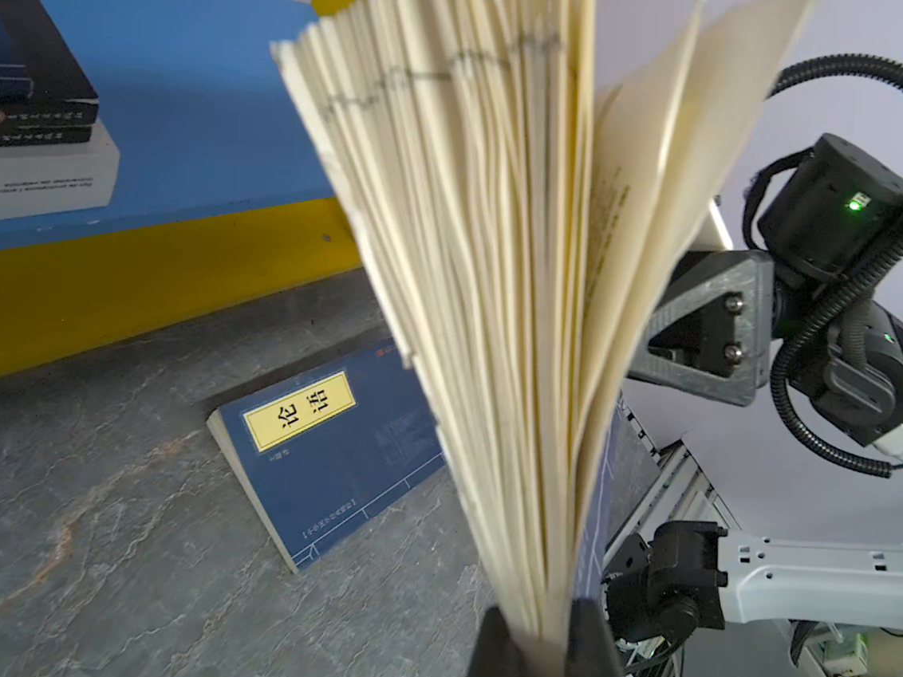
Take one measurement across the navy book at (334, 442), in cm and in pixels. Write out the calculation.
True span ≈ 13.1 cm
Edge pixels: (297, 375), (375, 515)
Apparent span = sqrt((375 - 297)^2 + (515 - 375)^2) = 160 px
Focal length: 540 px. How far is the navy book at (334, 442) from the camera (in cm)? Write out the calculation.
Depth = focal length * true span / apparent span = 540 * 13.1 / 160 = 44.2 cm
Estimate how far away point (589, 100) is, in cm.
7.0
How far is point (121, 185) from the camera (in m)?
0.315
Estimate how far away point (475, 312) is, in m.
0.071
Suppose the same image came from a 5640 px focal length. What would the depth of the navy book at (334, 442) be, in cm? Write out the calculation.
Depth = focal length * true span / apparent span = 5640 * 13.1 / 160 = 461.8 cm
